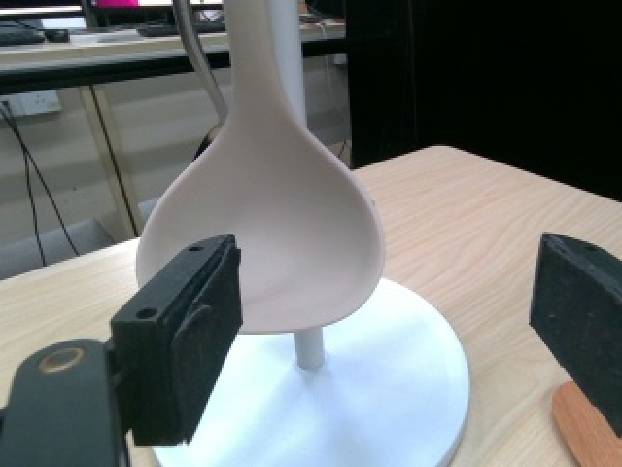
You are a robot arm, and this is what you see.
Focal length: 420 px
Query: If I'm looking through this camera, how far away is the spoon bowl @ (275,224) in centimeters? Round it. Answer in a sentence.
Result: The distance between the camera and the spoon bowl @ (275,224) comes out to 17 cm.
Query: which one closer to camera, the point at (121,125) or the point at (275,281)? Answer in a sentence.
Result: Of the point at (121,125) and the point at (275,281), the one in front from the camera's view is the point at (275,281).
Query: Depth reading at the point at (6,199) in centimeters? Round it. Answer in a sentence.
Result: Measured from the camera, the point at (6,199) is 124 cm away.
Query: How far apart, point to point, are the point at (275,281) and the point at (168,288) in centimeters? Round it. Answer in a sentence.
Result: A string stretched from the point at (275,281) to the point at (168,288) would measure 9 cm.
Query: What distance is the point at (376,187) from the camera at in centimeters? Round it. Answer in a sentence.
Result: The z-distance from the camera to the point at (376,187) is 54 cm.
